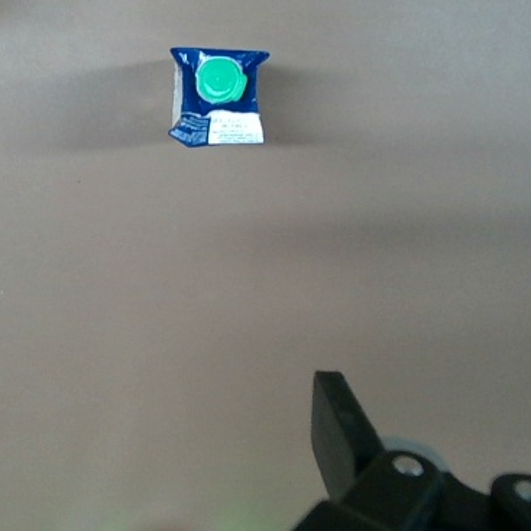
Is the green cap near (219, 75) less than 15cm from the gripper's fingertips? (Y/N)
N

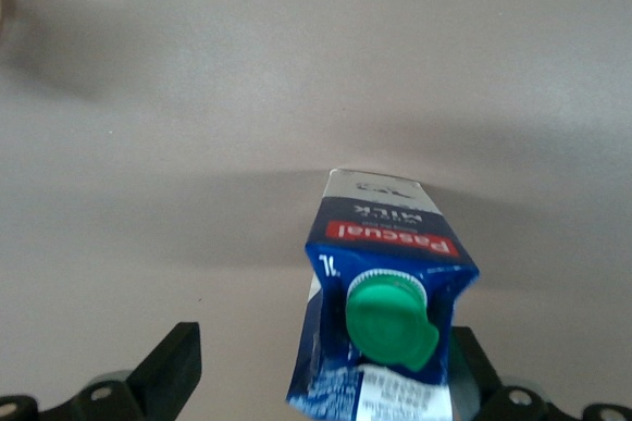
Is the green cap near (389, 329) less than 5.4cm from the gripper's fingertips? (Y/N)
Y

